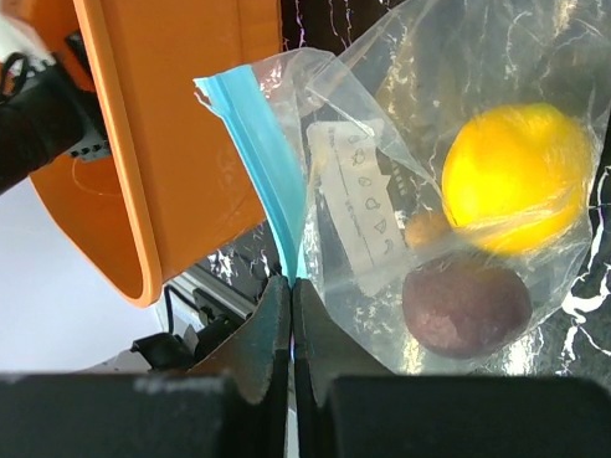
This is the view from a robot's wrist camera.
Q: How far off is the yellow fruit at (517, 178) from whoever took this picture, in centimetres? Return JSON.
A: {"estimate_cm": 21.6}
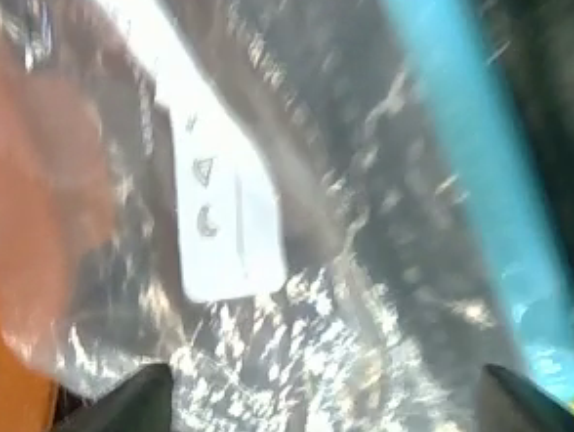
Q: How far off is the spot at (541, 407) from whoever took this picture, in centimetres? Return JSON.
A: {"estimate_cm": 11.1}
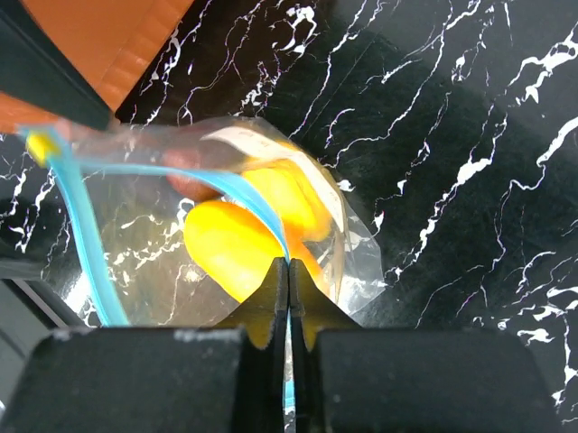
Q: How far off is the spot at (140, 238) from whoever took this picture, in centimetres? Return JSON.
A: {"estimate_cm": 36.0}
